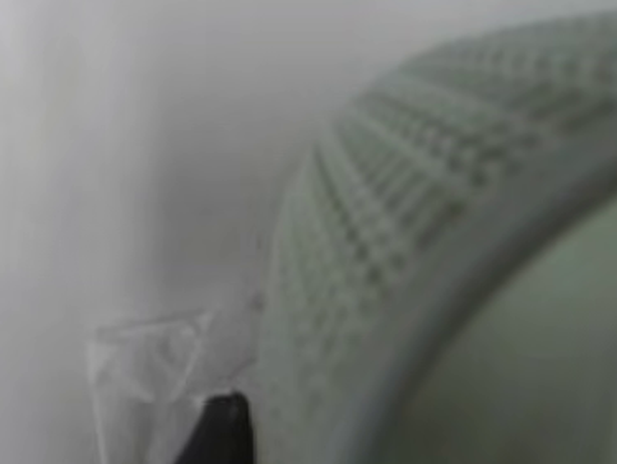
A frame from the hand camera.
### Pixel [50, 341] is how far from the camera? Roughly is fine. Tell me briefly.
Maybe 19 centimetres.

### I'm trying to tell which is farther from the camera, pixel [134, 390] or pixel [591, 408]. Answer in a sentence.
Pixel [134, 390] is the farther one.

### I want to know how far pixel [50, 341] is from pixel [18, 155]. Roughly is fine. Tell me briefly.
Estimated: 4 centimetres.

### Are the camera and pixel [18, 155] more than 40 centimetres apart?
no

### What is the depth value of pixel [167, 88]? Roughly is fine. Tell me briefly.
About 18 centimetres.

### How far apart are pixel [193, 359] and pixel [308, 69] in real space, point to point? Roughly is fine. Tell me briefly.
Straight line: 7 centimetres.

